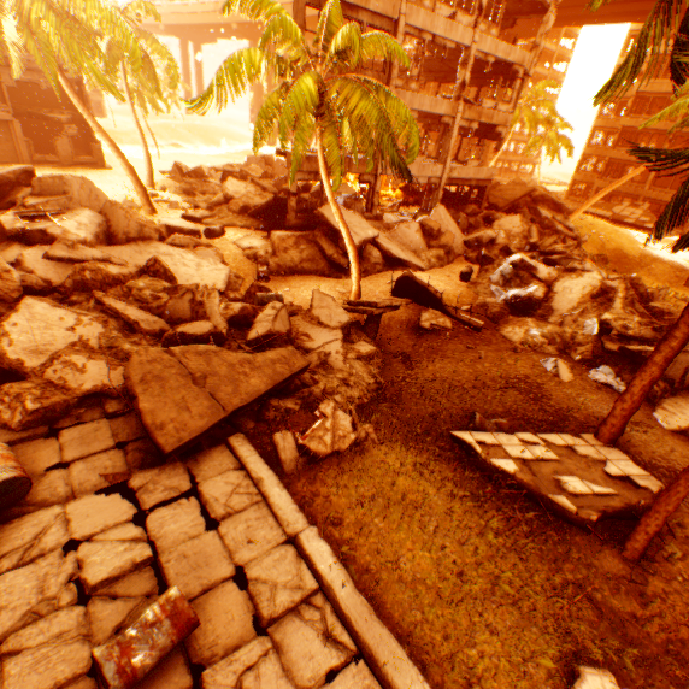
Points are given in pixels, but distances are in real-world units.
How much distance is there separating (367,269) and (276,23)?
9.13 meters

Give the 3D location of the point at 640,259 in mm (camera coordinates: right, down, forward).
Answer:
(23455, -6712, 29726)

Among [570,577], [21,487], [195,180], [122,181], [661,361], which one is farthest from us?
[122,181]

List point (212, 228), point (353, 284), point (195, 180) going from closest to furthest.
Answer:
point (353, 284) → point (212, 228) → point (195, 180)

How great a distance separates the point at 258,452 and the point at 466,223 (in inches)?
777

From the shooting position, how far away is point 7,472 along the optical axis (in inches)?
227

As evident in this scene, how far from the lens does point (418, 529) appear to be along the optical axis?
6.26m

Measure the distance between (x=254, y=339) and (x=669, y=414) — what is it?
37.2 feet

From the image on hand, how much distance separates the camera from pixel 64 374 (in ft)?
25.8

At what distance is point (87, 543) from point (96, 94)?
3253 inches

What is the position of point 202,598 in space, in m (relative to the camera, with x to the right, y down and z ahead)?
(-1.82, 3.28, 5.01)

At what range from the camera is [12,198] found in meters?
14.2

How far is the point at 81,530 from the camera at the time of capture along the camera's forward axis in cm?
563

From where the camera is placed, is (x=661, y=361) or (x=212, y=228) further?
(x=212, y=228)

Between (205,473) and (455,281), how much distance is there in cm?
1428

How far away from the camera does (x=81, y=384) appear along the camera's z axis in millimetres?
7852

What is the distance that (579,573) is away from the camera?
21.0 ft

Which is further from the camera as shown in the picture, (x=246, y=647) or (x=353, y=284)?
(x=353, y=284)

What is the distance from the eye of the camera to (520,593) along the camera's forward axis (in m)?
5.67

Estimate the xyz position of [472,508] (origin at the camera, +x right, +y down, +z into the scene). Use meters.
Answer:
(2.39, 3.05, 7.00)

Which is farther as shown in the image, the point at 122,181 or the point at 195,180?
the point at 122,181

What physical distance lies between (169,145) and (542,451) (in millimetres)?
74409

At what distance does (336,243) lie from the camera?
1701 cm
